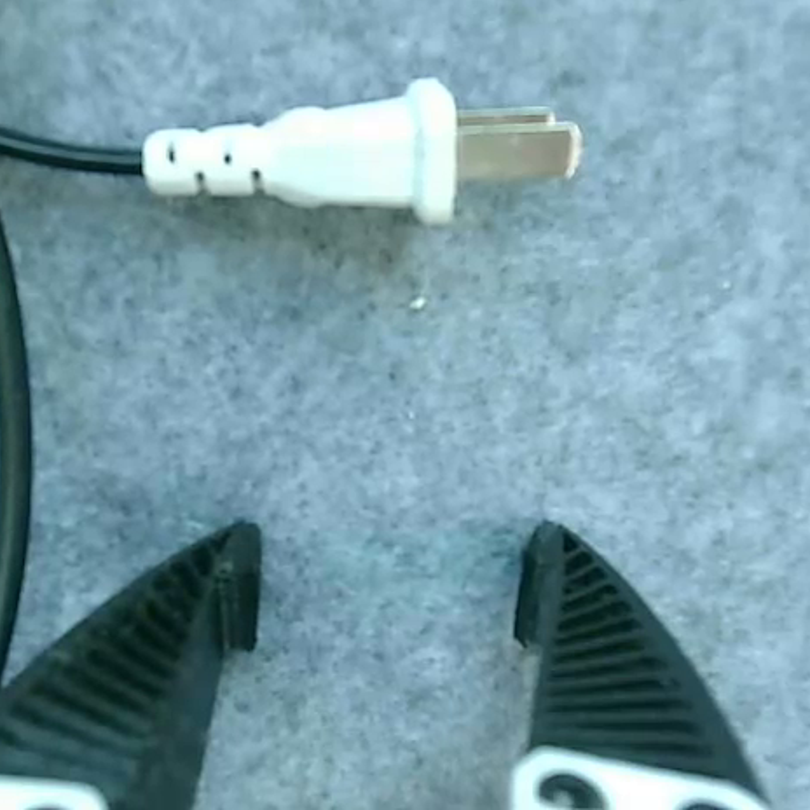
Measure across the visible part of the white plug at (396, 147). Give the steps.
Actual size ≈ 5.1 cm
Edge pixels: (214, 128), (575, 166)
Size in the image = √((575 - 214)² + (166 - 128)²) = 363 px
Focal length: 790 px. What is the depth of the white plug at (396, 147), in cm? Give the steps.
Distance = focal length · actual size / size in the image = 790 · 5.1 / 363 = 11.1 cm
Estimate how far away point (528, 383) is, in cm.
12.9
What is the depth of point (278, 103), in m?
0.121
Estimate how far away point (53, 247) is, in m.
0.122
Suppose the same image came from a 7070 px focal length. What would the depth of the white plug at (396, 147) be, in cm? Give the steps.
Distance = focal length · actual size / size in the image = 7070 · 5.1 / 363 = 99.3 cm
